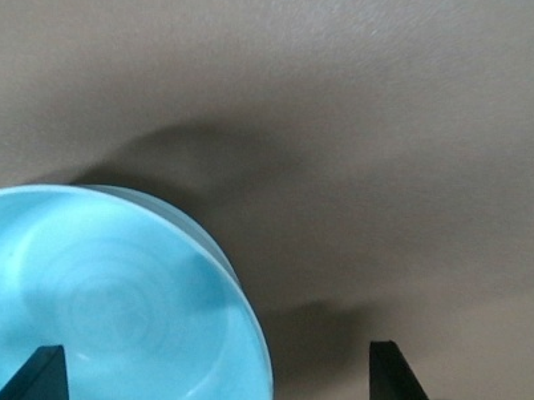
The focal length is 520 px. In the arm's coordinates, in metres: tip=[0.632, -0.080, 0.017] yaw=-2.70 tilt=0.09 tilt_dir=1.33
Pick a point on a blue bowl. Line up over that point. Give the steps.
Blue bowl: pixel (100, 271)
Where the gripper would land: (225, 323)
Gap right in the picture ≈ -0.046 m
Gap up in the picture ≈ 0.018 m
Picture right, in the arm's axes = (cos(yaw), sin(yaw)) = (cos(-2.70), sin(-2.70)) = (-0.904, -0.427)
Picture up, in the arm's axes = (-sin(yaw), cos(yaw)) = (0.427, -0.904)
Move = gap right · picture right + gap up · picture up = -0.046 · (-0.904, -0.427) + 0.018 · (0.427, -0.904) = (0.049, 0.003) m
Target = tip + move = (0.632, -0.080) + (0.049, 0.003) = (0.681, -0.077) m
Length of the move = √(0.049² + 0.003²) = 0.049 m
Lined up already (within 0.02 m)? 0.049 ≥ 0.02, so no
